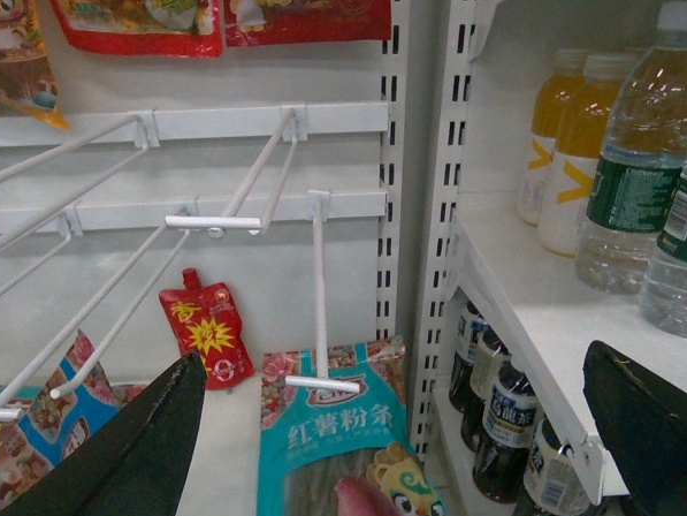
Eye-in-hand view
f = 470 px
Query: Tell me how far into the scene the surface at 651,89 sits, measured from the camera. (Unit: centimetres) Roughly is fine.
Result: 33 cm
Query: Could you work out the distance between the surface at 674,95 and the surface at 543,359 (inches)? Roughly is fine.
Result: 8 in
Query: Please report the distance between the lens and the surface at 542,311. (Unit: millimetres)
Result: 380 mm
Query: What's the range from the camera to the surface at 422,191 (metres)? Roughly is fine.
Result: 0.59 m
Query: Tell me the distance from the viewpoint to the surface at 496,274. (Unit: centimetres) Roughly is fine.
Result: 43 cm
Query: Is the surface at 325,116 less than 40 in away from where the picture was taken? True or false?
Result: true
